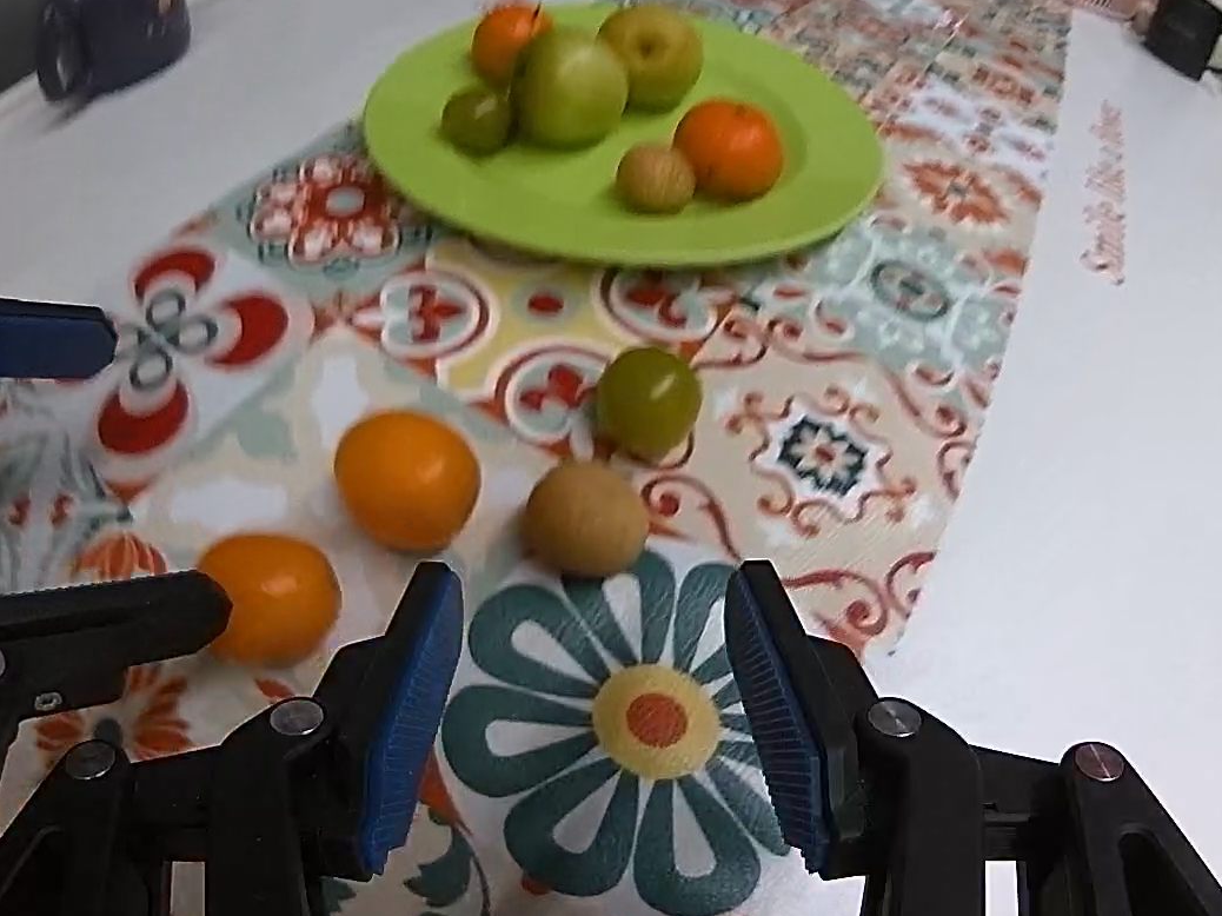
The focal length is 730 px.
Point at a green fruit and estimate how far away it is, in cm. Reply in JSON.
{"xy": [644, 395], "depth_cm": 18.5}
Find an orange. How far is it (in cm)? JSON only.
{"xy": [403, 469], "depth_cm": 16.0}
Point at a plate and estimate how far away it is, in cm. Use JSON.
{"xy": [526, 198], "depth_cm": 25.4}
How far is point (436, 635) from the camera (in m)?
0.104
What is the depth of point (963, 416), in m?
0.216
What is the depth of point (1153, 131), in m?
0.408
